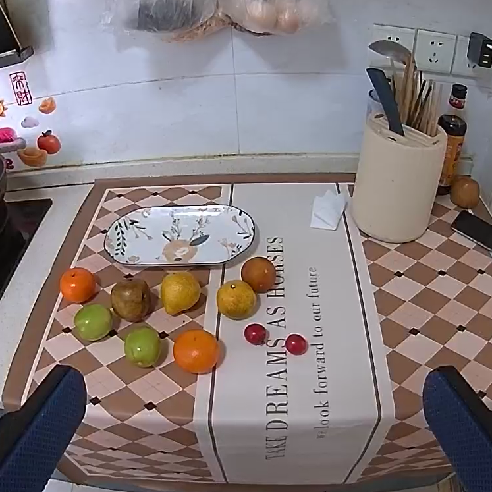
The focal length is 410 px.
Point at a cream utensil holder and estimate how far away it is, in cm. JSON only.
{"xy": [397, 177], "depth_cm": 63.2}
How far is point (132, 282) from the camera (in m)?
0.602
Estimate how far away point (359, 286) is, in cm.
65.4
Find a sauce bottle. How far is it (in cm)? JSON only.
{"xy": [452, 124], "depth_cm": 71.0}
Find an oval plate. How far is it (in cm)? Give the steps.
Position in the image: (159, 234)
Edges: (105, 236), (253, 234)
Span in the image = sqrt((253 - 105)**2 + (236 - 234)**2) = 148 px
Physical span ~ 27.9 cm
Distance from the camera = focal length * physical span / span in the image = 410 * 27.9 / 148 = 77.3 cm
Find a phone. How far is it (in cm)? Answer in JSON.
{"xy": [474, 228], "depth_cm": 73.4}
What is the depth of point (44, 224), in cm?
80.4
